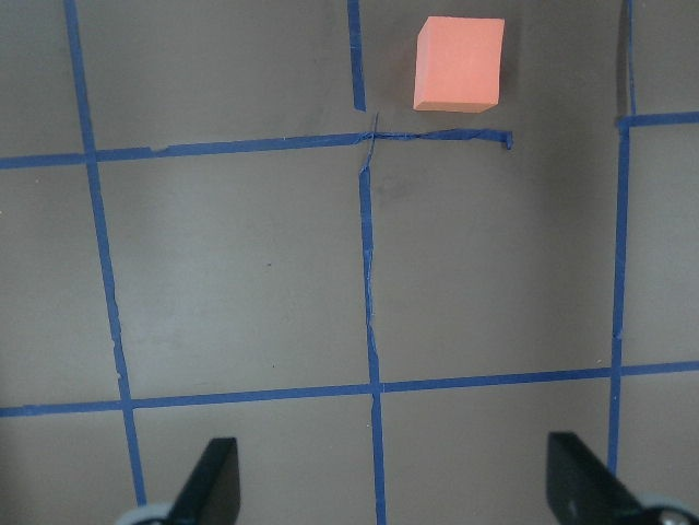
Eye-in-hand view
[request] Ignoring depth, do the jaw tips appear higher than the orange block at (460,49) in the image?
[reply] No.
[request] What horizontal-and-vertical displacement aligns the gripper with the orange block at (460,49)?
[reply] 6.9 cm to the right and 19.8 cm up to line up with the orange block at (460,49).
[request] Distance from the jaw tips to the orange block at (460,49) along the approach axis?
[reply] Around 25.2 cm to go.
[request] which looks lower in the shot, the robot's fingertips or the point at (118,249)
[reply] The robot's fingertips are lower in the shot.
